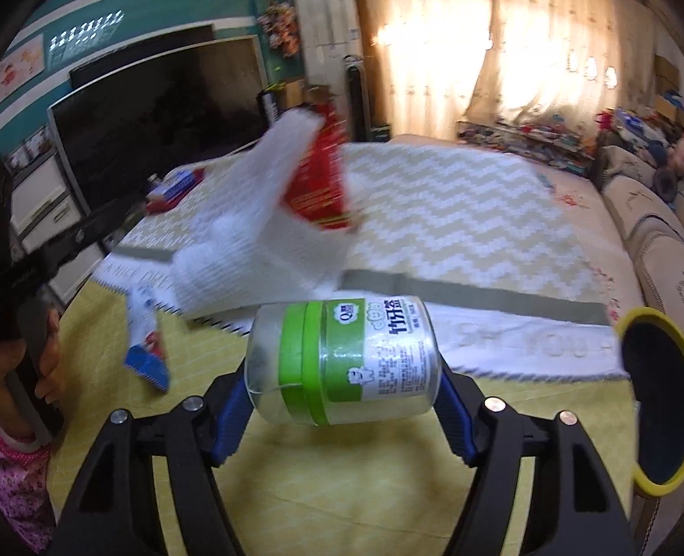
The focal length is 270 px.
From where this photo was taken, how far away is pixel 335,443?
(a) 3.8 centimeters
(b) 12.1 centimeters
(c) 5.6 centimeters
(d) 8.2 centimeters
(b) 12.1 centimeters
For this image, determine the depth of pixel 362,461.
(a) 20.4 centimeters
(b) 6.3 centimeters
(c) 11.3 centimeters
(c) 11.3 centimeters
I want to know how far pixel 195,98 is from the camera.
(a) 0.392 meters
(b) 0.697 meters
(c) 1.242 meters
(c) 1.242 meters
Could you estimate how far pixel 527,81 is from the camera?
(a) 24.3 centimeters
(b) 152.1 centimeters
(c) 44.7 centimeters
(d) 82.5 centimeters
(b) 152.1 centimeters
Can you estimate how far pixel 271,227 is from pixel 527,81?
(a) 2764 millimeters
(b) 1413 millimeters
(a) 2764 millimeters
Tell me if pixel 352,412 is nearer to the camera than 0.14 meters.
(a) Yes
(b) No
(a) Yes
